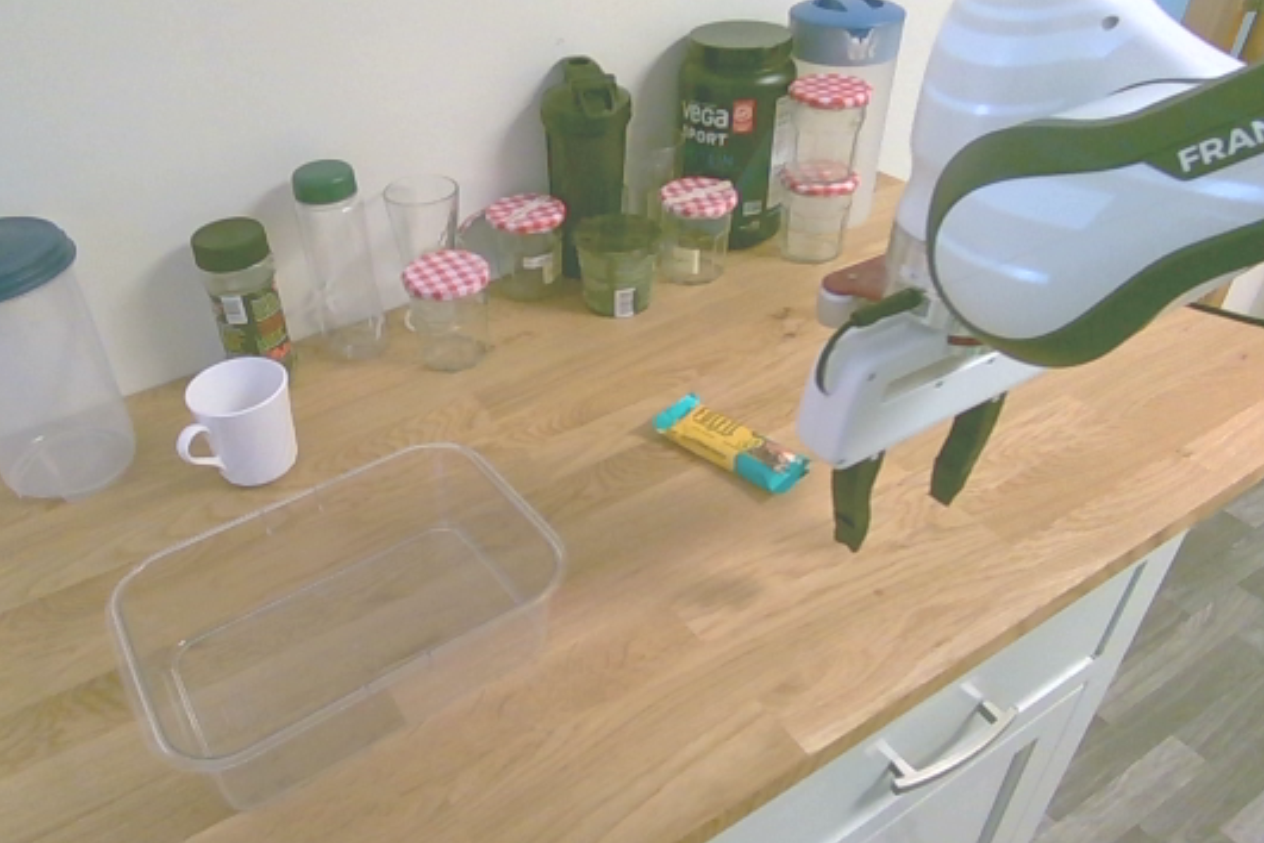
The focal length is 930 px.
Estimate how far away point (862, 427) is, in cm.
52.8
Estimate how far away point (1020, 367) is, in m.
0.58
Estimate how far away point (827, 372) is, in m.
0.51
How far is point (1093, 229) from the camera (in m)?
0.34
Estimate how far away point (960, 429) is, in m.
0.62
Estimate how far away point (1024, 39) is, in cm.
42.4
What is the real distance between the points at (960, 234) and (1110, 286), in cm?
5.9
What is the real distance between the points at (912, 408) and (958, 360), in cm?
4.0
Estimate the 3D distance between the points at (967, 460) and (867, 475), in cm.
10.4
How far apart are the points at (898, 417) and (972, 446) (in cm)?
11.4
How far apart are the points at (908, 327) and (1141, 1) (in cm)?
18.2
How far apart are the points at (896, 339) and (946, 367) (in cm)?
5.7
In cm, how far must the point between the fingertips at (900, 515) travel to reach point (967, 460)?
5.7
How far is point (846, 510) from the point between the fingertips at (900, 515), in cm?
5.9
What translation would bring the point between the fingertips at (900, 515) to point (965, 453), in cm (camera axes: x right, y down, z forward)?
3.6, -4.4, -1.7
